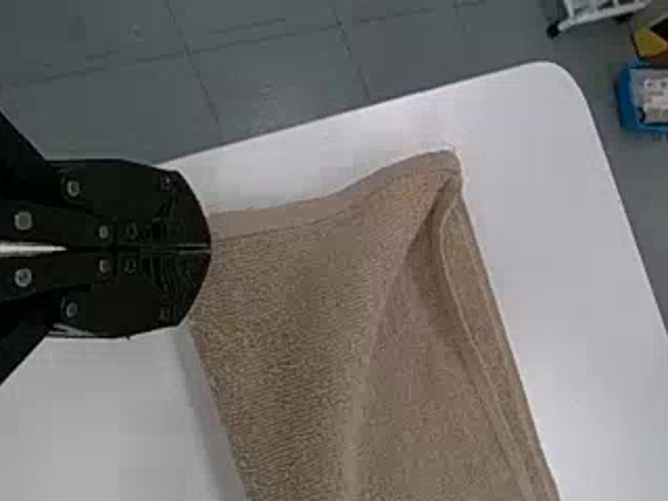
(1) What depth does the camera see the surface at (506, 397) at?
Solution: Roughly 26.6 centimetres
(2) Need depth of the surface at (282, 437) from the camera.
Solution: Roughly 21.1 centimetres
(3) Depth to the surface at (351, 49), please.
Solution: Roughly 120.1 centimetres
(4) closer one? the surface at (255, 195) / the surface at (579, 374)
Solution: The surface at (255, 195)
(5) Which sits closer to the camera, the surface at (314, 399) or the surface at (460, 330), in this frame?
Solution: The surface at (314, 399)
